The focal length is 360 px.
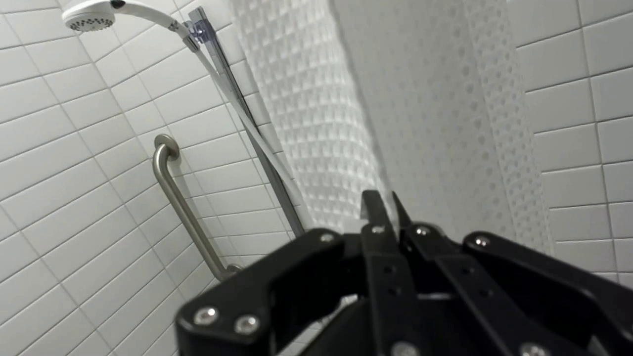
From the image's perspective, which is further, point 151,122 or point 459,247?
point 151,122

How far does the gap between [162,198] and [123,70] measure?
377mm

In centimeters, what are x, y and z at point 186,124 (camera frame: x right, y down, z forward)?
(-35.3, -14.7, 98.0)

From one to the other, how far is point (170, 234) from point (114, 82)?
0.466 metres

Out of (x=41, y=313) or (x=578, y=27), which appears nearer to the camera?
(x=578, y=27)

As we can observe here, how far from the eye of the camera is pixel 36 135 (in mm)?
863

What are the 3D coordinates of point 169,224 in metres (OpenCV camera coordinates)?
(-0.456, 0.142, 1.121)

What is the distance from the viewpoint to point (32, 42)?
875 millimetres

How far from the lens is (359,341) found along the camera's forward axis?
81 mm

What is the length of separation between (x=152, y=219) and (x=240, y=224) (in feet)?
0.852

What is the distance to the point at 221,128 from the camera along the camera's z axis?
3.081 ft

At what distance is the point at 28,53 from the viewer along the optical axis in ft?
2.840

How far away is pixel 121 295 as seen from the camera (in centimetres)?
98.5

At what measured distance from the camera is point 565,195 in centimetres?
70.1

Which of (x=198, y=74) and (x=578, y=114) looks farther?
(x=198, y=74)

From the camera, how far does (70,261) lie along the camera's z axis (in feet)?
2.929

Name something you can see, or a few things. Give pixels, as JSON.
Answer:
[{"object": "waffle-textured curtain", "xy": [311, 99]}]

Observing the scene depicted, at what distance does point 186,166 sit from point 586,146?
0.957 metres
